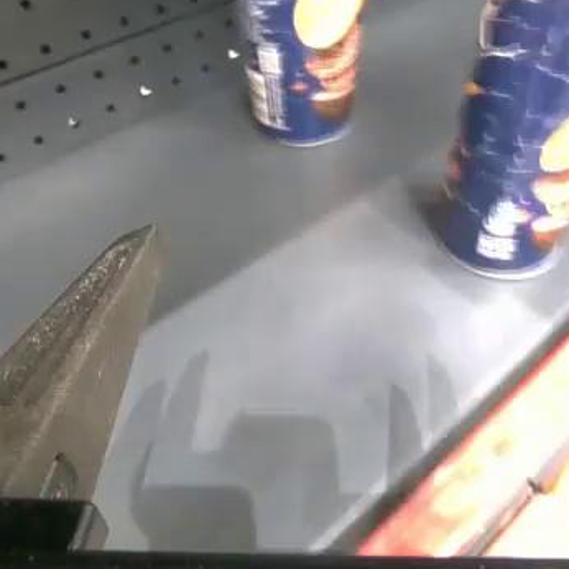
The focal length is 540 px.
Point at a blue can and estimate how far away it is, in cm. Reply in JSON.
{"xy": [301, 10], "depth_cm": 28.6}
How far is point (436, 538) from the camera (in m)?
0.208
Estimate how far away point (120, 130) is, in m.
0.360
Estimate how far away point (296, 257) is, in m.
0.284
